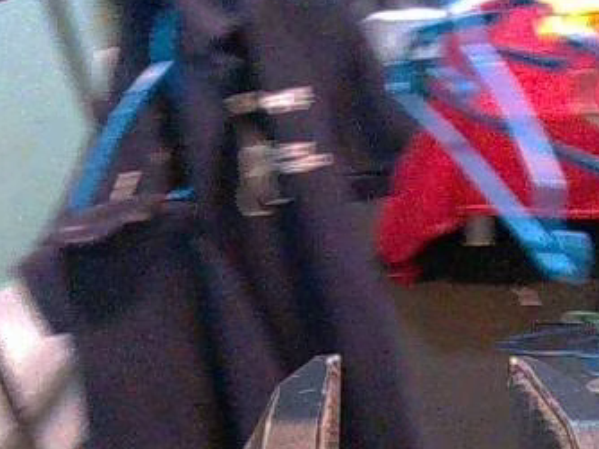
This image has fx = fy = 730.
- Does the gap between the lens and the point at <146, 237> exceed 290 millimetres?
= yes
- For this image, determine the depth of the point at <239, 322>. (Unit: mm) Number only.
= 511
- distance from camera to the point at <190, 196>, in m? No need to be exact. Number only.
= 0.49
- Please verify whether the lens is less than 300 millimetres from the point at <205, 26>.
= no
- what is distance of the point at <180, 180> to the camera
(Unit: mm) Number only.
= 489
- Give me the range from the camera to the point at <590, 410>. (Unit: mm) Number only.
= 88
